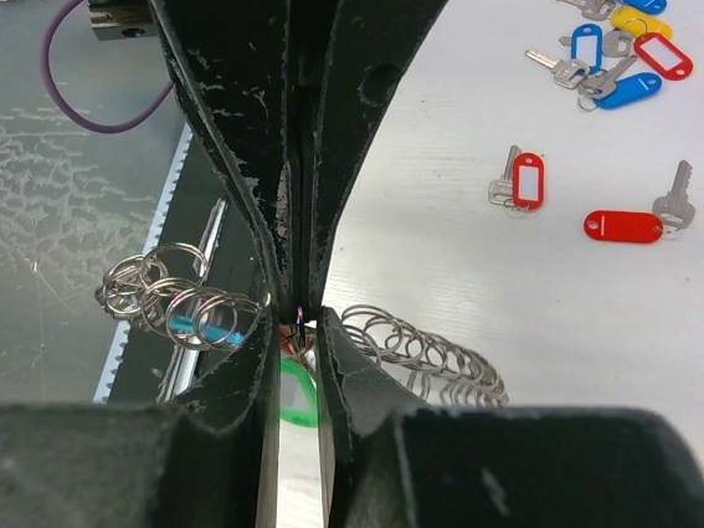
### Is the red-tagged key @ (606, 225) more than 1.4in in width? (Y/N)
N

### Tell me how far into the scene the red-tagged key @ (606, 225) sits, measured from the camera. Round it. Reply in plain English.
The red-tagged key @ (606, 225) lies at roughly 13in from the camera.

